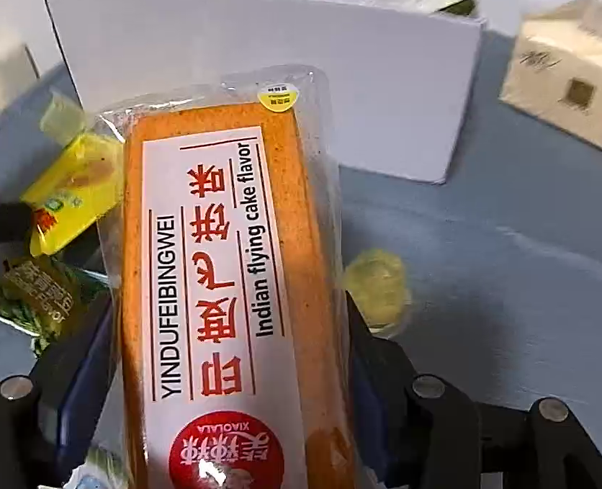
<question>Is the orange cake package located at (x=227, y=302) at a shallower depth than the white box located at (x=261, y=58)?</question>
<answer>Yes</answer>
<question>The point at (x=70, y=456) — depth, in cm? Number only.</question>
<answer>6.7</answer>
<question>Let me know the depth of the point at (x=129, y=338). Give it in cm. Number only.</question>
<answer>9.5</answer>
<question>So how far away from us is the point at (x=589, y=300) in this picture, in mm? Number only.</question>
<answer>238</answer>
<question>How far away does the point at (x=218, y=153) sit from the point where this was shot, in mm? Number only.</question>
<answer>119</answer>
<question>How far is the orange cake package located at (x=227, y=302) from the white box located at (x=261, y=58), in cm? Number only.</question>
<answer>18.9</answer>
